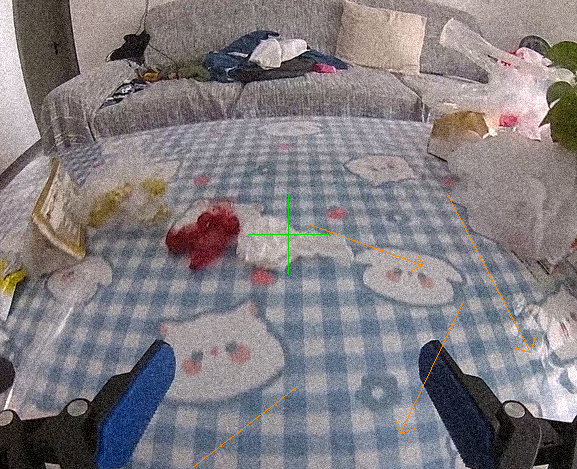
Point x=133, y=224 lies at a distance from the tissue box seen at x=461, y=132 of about 463 millimetres.
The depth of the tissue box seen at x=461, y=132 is 395 millimetres.
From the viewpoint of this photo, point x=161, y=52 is 1329 millimetres away.
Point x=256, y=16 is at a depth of 1288 millimetres.
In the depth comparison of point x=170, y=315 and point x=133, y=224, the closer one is point x=170, y=315.
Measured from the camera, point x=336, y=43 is 1326 millimetres away.
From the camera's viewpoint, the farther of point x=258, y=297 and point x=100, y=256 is point x=100, y=256.
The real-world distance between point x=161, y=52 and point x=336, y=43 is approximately 918 millimetres.
